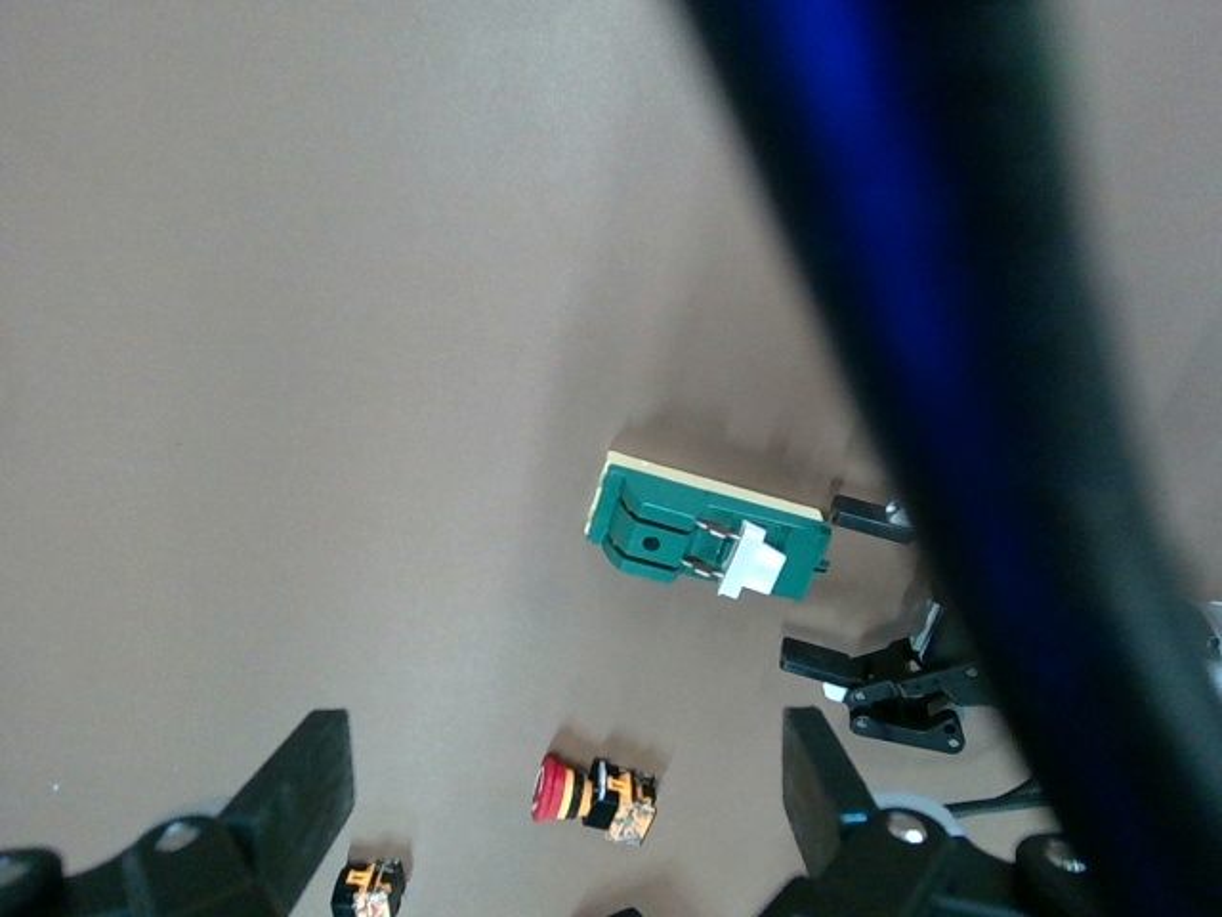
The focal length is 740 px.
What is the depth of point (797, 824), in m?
0.139
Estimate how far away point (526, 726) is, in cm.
46.5
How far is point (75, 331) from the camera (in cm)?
37.4
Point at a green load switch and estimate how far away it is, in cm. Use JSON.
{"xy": [663, 524], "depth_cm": 35.3}
